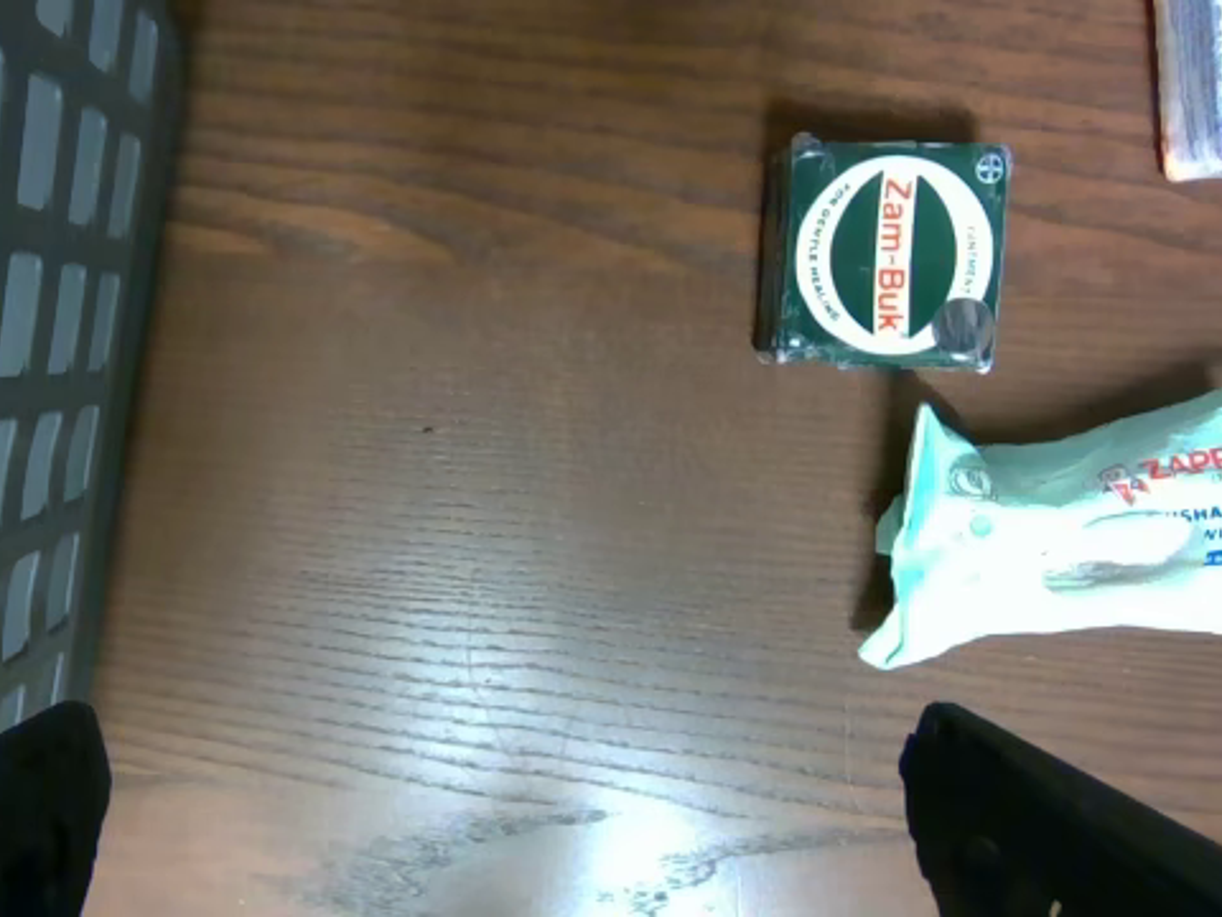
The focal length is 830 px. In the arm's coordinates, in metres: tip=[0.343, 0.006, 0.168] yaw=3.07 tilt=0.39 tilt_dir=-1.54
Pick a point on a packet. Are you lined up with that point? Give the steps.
Packet: at (1111, 526)
Going straight down, the gripper lands at: (519, 525)
Offset right in the picture ≈ 0.164 m
Offset up in the picture ≈ 0.008 m
Picture right, in the arm's axes = (cos(yaw), sin(yaw)) = (cos(3.07), sin(3.07)) = (-0.997, 0.072)
Picture up, in the arm's axes = (-sin(yaw), cos(yaw)) = (-0.072, -0.997)
Move = offset right · picture right + offset up · picture up = 0.164 · (-0.997, 0.072) + 0.008 · (-0.072, -0.997) = (-0.164, 0.004) m
Target = tip + move = (0.343, 0.006) + (-0.164, 0.004) = (0.179, 0.010) m
Length of the move = √((-0.164)² + 0.004²) = 0.164 m
Lined up (within 0.02 m)? 0.164 ≥ 0.02, so no
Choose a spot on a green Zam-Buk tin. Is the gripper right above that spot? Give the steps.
Green Zam-Buk tin: at (884, 215)
Going straight down, the gripper lands at: (519, 525)
Offset right in the picture ≈ 0.103 m
Offset up in the picture ≈ 0.095 m
Picture right, in the arm's axes = (cos(yaw), sin(yaw)) = (cos(3.07), sin(3.07)) = (-0.997, 0.072)
Picture up, in the arm's axes = (-sin(yaw), cos(yaw)) = (-0.072, -0.997)
Move = offset right · picture right + offset up · picture up = 0.103 · (-0.997, 0.072) + 0.095 · (-0.072, -0.997) = (-0.110, -0.087) m
Target = tip + move = (0.343, 0.006) + (-0.110, -0.087) = (0.233, -0.081) m
Length of the move = √((-0.110)² + (-0.087)²) = 0.140 m
Lined up (within 0.02 m)? 0.140 ≥ 0.02, so no
